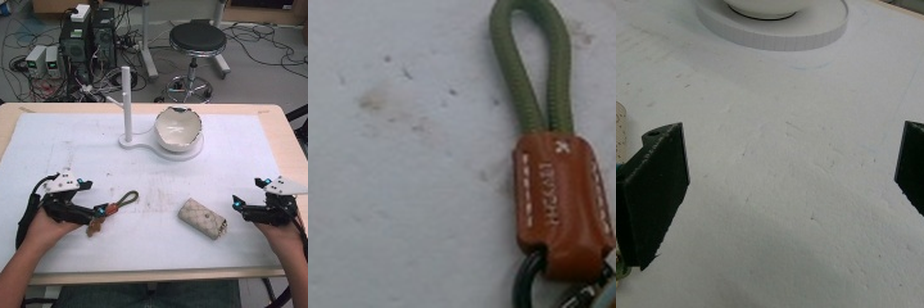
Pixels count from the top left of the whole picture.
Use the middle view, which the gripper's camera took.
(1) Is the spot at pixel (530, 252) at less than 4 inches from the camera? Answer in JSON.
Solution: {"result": false}
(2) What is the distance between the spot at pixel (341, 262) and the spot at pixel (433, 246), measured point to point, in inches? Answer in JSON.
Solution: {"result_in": 1}
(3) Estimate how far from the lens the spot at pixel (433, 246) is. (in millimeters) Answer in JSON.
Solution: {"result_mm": 143}
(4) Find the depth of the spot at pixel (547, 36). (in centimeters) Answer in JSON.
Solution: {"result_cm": 19}
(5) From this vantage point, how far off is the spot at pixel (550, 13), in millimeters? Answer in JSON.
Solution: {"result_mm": 191}
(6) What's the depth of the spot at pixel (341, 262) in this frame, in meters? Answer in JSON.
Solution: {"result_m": 0.14}
